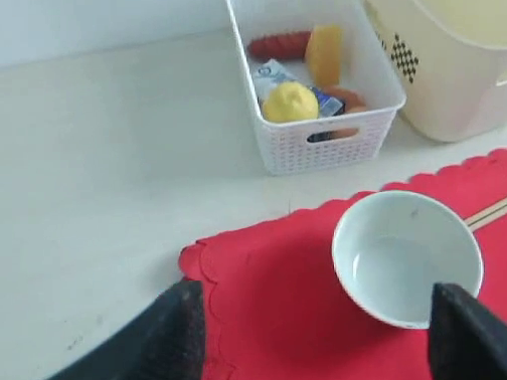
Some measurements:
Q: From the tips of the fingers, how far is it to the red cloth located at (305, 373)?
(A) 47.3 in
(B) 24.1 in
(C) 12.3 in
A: (C)
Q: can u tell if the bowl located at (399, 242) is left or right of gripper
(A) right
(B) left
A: (A)
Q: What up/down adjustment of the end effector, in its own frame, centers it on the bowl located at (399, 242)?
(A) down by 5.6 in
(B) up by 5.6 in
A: (A)
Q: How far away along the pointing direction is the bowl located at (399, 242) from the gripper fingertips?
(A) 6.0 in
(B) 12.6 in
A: (B)
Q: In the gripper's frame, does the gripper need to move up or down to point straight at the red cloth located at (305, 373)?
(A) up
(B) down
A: (B)
